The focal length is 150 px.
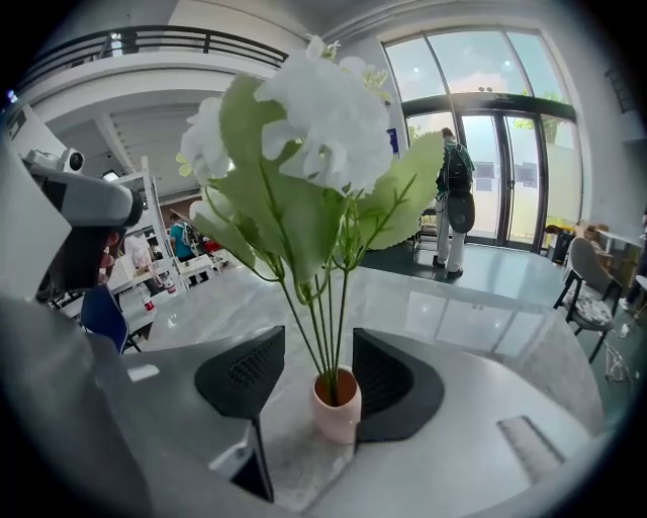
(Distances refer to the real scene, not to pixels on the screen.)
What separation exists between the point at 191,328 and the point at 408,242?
293.2cm

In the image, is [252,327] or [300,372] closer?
[300,372]

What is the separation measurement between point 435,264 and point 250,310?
216.7cm

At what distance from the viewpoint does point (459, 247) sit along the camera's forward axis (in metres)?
1.35

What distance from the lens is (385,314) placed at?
32.4 cm

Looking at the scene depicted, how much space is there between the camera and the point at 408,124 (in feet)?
6.80

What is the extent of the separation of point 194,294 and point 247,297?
0.878 ft

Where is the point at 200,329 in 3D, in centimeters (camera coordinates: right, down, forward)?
(-34.2, 20.7, 33.6)

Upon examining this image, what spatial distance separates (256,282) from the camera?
1.784 feet

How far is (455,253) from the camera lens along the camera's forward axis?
1392 mm

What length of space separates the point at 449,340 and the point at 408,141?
3231 mm

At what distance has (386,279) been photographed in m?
0.44

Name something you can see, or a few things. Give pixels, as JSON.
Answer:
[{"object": "smooth vase", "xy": [336, 404]}]

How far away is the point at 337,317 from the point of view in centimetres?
34.4

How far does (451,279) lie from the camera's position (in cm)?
143.5

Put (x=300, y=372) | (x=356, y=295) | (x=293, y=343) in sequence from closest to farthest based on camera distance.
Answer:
(x=300, y=372)
(x=293, y=343)
(x=356, y=295)

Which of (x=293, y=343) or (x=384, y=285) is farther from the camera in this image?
(x=384, y=285)

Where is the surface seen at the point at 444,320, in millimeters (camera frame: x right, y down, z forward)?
(264, 141, 267)
